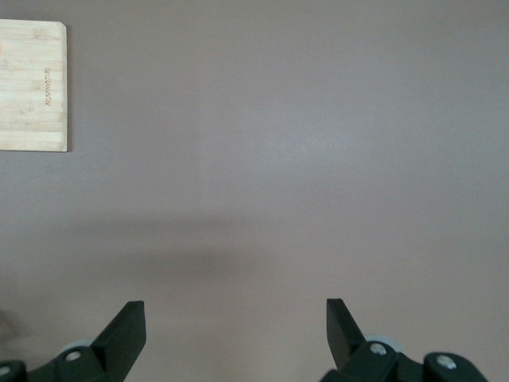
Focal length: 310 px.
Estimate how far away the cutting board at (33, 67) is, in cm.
58.2
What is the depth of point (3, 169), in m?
0.600
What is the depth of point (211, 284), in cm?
61.6
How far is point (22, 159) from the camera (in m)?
0.599
